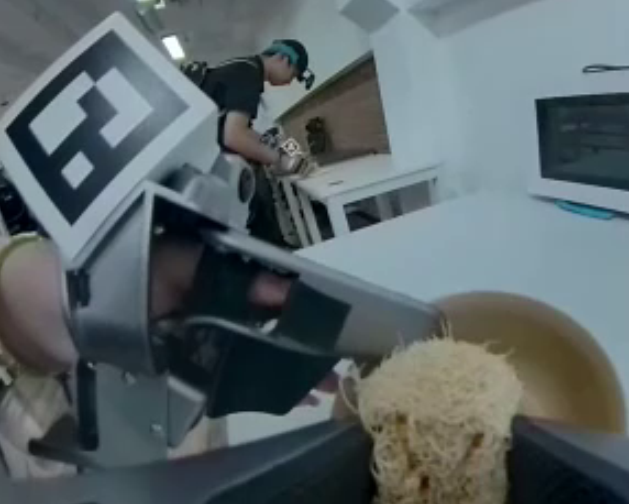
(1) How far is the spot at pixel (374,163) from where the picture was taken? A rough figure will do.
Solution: Maybe 178 cm.
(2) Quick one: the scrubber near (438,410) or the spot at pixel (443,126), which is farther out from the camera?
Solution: The spot at pixel (443,126) is farther.
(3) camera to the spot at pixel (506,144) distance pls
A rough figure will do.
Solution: It's 120 cm away.
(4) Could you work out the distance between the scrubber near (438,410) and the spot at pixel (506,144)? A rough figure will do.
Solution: About 144 cm.
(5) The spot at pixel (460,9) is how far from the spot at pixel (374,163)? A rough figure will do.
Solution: My estimate is 89 cm.
